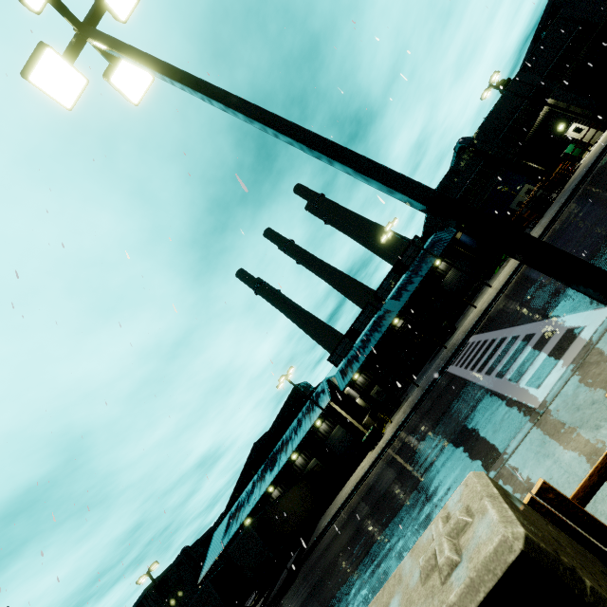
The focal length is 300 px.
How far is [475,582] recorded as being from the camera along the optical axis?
164 cm

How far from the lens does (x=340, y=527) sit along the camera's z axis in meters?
17.8

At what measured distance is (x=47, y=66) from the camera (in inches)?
193

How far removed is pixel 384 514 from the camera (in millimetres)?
11898

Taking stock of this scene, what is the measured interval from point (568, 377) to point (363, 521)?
12.2 meters

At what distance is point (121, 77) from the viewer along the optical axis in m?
5.73

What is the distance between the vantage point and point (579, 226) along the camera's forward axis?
13.7m

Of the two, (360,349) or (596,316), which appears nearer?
(596,316)

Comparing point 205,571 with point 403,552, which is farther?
point 205,571

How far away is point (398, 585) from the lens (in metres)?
2.30

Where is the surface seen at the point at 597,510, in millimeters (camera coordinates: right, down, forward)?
(3459, 2434, 3564)

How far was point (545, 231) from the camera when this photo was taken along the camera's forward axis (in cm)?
2002

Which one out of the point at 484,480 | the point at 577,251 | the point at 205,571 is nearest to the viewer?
the point at 484,480

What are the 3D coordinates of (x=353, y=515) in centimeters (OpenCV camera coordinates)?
(278, 1184, 1695)

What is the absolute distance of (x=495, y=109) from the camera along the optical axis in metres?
34.2

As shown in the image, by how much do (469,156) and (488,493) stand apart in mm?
40860

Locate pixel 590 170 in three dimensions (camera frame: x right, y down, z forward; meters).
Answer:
(18.68, -8.68, 19.77)

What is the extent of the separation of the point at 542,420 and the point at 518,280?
50.8ft

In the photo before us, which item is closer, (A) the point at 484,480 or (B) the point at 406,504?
(A) the point at 484,480

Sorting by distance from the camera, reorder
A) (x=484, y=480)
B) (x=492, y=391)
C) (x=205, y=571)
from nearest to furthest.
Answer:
1. (x=484, y=480)
2. (x=492, y=391)
3. (x=205, y=571)

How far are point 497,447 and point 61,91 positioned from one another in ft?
37.8

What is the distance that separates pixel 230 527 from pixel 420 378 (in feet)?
86.2

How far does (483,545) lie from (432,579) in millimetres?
494
